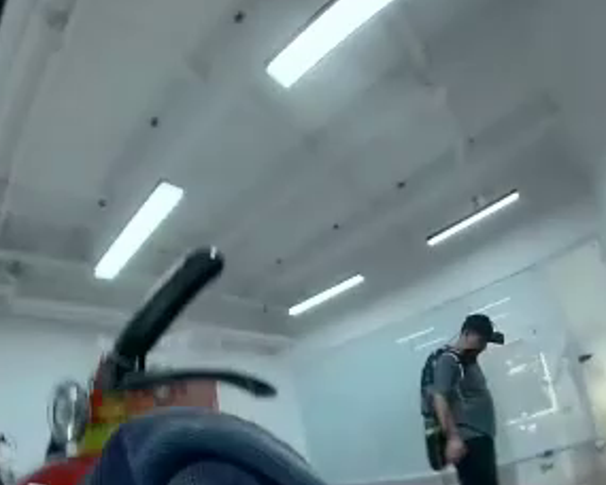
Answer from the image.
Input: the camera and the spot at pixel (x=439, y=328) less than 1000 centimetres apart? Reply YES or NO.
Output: YES
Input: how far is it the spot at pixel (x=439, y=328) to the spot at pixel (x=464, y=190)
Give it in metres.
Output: 1.87 metres
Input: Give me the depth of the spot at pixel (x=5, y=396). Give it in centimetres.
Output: 197 centimetres
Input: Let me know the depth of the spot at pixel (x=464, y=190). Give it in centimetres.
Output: 453 centimetres
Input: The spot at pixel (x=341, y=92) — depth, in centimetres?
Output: 306 centimetres
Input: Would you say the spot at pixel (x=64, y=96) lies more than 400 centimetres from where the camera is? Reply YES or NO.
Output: NO
